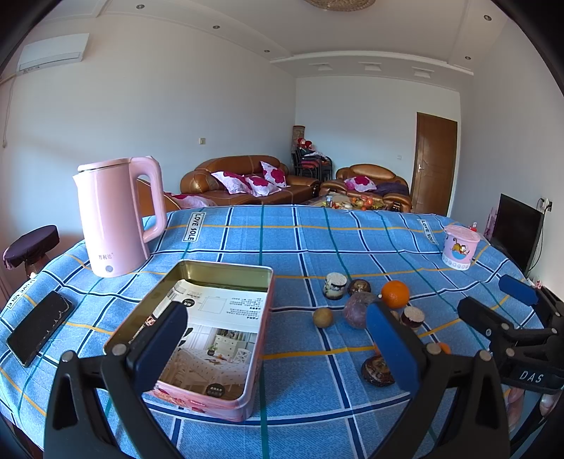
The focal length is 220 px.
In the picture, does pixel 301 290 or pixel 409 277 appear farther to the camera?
pixel 409 277

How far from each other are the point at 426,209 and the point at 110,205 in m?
4.606

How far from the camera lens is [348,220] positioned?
510mm

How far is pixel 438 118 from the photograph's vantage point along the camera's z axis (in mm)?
2741

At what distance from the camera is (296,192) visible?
2.942m

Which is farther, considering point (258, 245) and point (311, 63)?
point (311, 63)

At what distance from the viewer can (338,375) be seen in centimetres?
18.6

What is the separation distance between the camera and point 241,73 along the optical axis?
8.691ft

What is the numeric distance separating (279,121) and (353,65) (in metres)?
1.914

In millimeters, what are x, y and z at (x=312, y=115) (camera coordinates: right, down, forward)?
(794, -2693, 4026)

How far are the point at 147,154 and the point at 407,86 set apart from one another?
460.0 centimetres

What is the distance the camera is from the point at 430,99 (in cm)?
267.4

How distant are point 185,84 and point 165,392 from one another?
9.737 feet

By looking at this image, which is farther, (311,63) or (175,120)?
(311,63)

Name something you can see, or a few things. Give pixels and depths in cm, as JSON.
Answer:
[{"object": "printed leaflet", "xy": [215, 339], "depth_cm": 23.0}]

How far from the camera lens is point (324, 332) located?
0.249 metres

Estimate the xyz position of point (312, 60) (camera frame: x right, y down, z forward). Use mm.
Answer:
(670, -3315, 2868)

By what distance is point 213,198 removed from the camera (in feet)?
6.931
